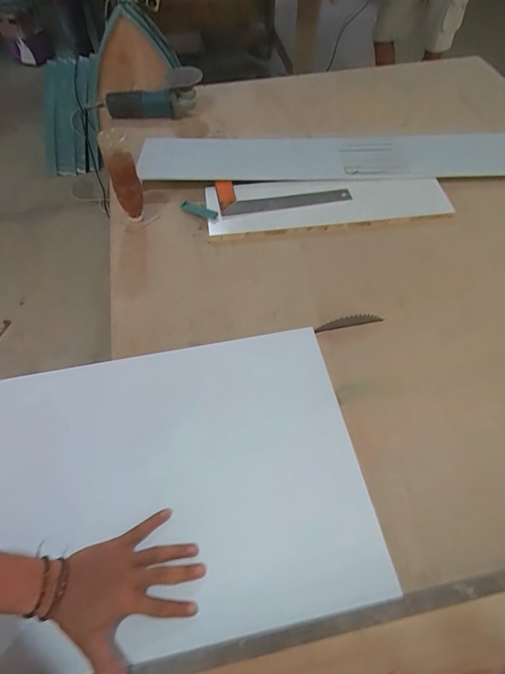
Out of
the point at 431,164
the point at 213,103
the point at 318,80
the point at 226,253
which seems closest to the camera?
the point at 226,253

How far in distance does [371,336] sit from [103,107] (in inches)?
40.60

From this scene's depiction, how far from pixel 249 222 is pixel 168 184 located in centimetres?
25.1

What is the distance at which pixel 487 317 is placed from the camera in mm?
679

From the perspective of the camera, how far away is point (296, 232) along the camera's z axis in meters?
0.828

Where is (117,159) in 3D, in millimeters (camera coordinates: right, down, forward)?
(-268, -353, 748)

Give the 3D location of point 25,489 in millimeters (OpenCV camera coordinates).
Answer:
(-368, 248, 612)

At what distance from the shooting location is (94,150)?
2.509m

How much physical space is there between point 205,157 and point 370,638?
3.623 feet

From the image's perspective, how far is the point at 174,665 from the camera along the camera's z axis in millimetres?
435

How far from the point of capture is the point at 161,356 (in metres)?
0.666

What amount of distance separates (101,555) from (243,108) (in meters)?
1.221

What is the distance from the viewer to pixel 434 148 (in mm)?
945

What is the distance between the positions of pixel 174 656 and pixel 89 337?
6.180ft

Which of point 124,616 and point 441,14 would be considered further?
point 441,14

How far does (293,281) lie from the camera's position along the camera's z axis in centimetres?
74.9

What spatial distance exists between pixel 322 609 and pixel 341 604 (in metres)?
0.024

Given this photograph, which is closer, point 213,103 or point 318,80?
point 213,103

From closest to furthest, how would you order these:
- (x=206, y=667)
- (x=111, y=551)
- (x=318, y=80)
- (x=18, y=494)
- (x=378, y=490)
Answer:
1. (x=206, y=667)
2. (x=111, y=551)
3. (x=378, y=490)
4. (x=18, y=494)
5. (x=318, y=80)

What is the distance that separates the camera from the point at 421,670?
0.436 metres

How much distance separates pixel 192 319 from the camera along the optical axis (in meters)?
0.732

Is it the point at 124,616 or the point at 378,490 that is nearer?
the point at 124,616

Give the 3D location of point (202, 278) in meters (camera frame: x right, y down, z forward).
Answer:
(-0.105, -0.122, 0.789)
